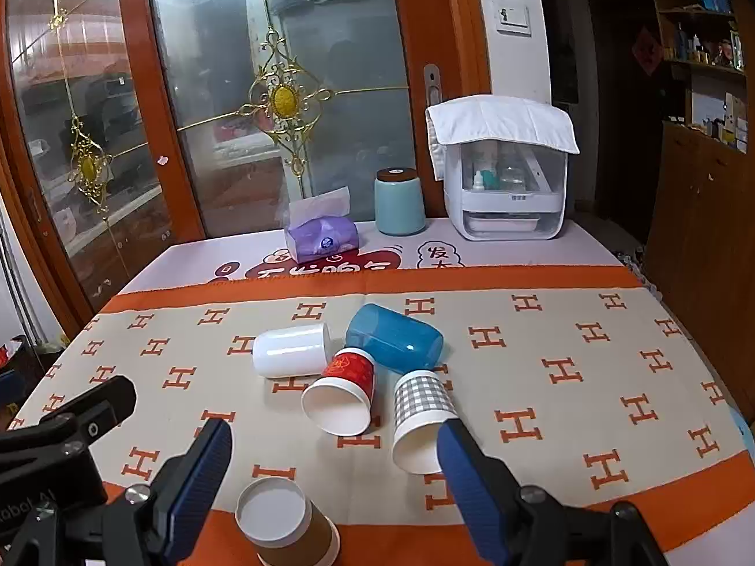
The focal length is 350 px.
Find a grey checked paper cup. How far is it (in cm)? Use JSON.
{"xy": [420, 423], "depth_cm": 28.0}
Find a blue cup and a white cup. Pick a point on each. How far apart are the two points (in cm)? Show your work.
Blue cup: pixel (394, 339), depth ≈ 40.1 cm
White cup: pixel (290, 351), depth ≈ 41.5 cm
Difference in the image plane ≈ 12.1 cm
Depth difference = 41.5 − 40.1 = 1.4 cm
Straight-line distance = √(difference in the image plane² + depth difference²) = √(12.1² + 1.4²) = 12.2 cm
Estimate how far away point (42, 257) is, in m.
1.021
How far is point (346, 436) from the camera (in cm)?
36.2
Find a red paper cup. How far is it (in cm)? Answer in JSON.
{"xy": [342, 391], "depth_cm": 33.9}
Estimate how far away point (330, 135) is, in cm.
76.5
